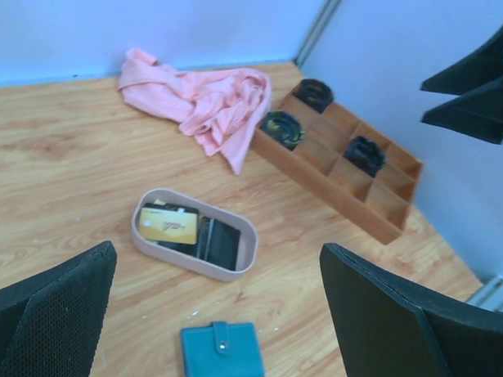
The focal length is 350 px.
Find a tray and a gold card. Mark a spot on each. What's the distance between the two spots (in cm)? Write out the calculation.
Tray: pixel (372, 199), depth ≈ 71.7 cm
Gold card: pixel (165, 225), depth ≈ 53.6 cm
Difference in the image plane ≈ 39.5 cm
Depth difference = 71.7 − 53.6 = 18.1 cm
Distance = √(difference in the image plane² + depth difference²) = √(39.5² + 18.1²) = 43.4 cm
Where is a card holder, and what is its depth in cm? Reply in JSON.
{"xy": [221, 349], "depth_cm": 45.9}
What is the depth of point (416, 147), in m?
0.82
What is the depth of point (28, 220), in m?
0.50
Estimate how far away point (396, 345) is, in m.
0.08
